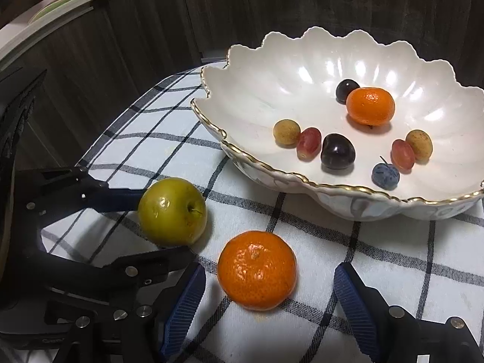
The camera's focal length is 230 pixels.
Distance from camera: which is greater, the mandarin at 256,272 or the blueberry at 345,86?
The blueberry, it's more distant.

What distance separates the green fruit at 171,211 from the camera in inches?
5.1 in from the camera.

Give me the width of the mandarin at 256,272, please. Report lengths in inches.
1.7 in

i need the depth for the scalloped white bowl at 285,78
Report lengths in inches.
Around 9.8 in.

